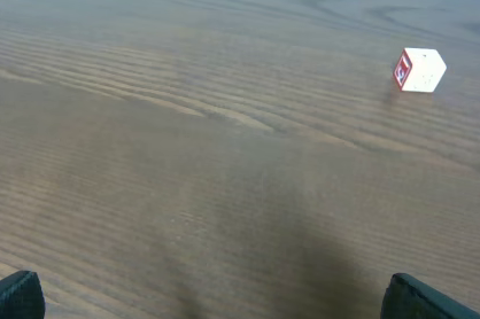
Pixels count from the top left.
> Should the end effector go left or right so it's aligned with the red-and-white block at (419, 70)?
Right, no doubt.
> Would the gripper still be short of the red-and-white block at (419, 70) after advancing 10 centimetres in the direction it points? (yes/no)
Yes
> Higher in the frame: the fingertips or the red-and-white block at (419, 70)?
The red-and-white block at (419, 70) is higher in the frame.
